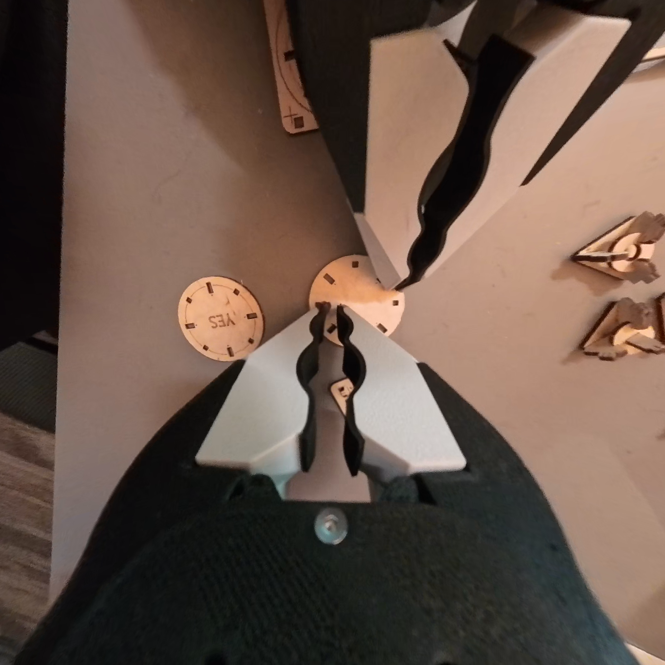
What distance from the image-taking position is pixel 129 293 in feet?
0.56

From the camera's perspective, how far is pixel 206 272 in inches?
6.39

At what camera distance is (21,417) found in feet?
0.94

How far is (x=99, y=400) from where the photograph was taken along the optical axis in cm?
20.0

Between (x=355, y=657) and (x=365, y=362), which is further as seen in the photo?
(x=365, y=362)

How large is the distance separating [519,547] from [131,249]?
20.7 centimetres

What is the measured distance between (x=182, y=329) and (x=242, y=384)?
4.34 inches

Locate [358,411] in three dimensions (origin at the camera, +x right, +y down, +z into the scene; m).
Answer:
(0.007, 0.022, 0.077)

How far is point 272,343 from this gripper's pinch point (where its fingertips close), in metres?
0.06

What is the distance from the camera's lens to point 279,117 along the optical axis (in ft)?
0.44

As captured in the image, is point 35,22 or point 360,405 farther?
point 35,22

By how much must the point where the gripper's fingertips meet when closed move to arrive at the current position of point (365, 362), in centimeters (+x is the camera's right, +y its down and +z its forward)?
(1.1, 2.5, -5.8)

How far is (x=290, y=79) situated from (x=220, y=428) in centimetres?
15.0

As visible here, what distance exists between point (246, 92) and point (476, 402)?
0.21m

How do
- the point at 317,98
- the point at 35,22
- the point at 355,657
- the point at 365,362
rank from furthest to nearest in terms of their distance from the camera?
the point at 35,22 > the point at 365,362 > the point at 317,98 > the point at 355,657

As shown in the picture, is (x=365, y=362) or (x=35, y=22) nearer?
(x=365, y=362)

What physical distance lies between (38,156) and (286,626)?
0.22m

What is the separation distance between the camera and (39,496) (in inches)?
52.96

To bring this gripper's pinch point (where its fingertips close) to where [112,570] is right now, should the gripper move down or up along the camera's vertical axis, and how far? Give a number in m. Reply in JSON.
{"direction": "down", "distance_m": 0.055}

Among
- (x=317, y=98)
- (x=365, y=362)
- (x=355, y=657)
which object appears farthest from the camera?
(x=365, y=362)

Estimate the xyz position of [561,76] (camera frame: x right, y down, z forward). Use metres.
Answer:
(0.056, -0.063, 0.068)

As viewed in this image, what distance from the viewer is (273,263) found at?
0.16 metres

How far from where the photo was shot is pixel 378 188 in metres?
0.08

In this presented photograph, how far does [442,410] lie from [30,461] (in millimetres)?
1933

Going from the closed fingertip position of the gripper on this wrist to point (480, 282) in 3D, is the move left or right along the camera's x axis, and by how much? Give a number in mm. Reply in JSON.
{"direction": "right", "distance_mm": 79}

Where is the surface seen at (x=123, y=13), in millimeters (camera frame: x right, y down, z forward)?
(-95, -145, 127)

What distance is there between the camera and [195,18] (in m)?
0.12
